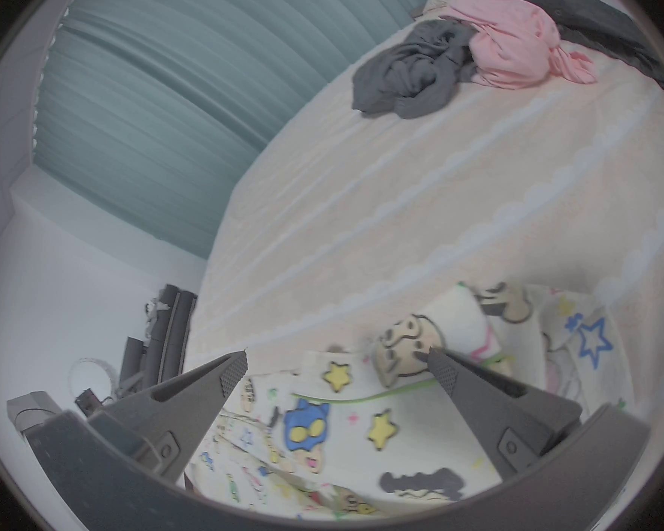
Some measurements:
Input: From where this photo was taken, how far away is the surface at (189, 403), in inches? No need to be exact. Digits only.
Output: 2
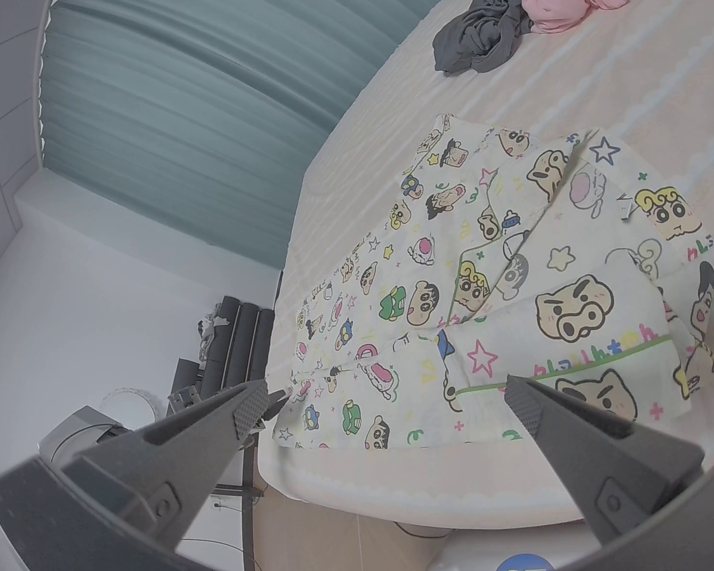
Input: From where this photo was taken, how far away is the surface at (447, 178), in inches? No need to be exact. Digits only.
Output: 12
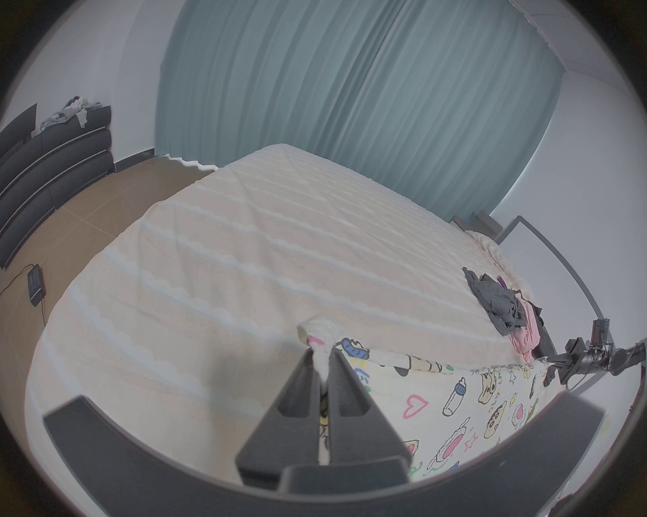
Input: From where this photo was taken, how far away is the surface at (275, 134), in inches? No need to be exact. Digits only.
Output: 44
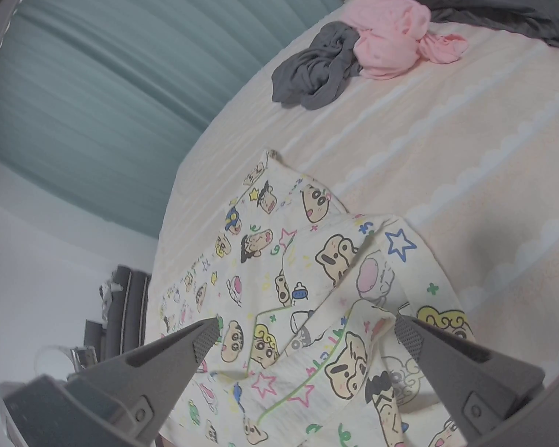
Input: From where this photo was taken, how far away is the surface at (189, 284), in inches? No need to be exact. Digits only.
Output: 15
